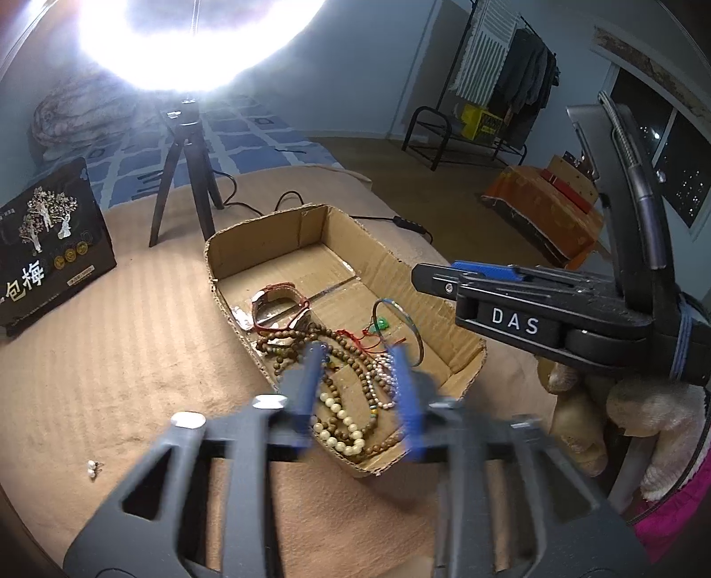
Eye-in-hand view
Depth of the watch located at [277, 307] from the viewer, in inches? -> It's 11.0 in away.
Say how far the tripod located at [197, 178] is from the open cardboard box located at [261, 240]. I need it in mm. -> Roughly 108 mm in a straight line.
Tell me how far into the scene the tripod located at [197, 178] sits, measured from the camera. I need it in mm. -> 257 mm, roughly.
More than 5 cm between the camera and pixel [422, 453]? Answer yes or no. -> Yes.
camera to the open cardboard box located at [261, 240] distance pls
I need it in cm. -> About 30.4 cm.
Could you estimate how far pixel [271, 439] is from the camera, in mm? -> It's 62 mm away.
